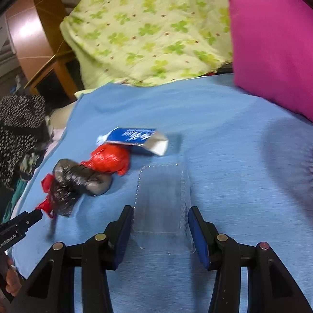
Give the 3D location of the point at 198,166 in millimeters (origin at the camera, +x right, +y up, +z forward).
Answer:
(60, -14, 203)

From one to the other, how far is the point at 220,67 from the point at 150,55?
0.386m

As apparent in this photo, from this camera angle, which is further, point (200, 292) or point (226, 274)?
point (200, 292)

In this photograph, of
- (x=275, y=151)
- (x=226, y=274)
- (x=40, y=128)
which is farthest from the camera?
(x=40, y=128)

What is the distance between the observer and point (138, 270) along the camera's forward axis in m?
0.125

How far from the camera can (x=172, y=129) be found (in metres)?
0.291

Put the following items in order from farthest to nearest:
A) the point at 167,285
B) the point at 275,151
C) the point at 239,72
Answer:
the point at 239,72
the point at 275,151
the point at 167,285

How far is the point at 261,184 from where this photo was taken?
0.153 metres

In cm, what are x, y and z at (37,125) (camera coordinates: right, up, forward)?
(-62.3, 17.9, 57.9)

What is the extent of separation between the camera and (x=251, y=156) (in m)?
0.190

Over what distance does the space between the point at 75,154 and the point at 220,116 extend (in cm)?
38.1

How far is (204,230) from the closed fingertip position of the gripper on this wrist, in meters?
0.054

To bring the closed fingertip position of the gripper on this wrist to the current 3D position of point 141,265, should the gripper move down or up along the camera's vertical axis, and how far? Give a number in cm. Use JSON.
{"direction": "down", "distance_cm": 7.0}

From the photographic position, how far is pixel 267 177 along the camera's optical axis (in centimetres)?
15.7

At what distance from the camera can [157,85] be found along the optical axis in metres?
0.621

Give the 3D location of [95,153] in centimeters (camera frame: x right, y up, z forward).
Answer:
(-10.2, 0.6, 23.5)

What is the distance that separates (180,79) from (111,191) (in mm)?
637

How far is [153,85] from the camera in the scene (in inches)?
26.10

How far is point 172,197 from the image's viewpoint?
12.6 cm

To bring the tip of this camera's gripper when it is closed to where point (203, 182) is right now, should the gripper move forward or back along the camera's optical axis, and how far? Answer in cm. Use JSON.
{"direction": "forward", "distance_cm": 5.8}

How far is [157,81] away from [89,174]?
0.625 meters

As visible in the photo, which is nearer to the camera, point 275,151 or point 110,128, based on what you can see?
point 275,151

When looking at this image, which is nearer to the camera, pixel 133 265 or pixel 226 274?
pixel 226 274

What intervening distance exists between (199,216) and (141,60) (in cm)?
83.8

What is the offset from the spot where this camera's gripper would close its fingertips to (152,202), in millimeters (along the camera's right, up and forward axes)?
(-7, 8, 0)

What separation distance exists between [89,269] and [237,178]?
0.612 ft

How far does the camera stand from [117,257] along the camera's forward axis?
2.57 inches
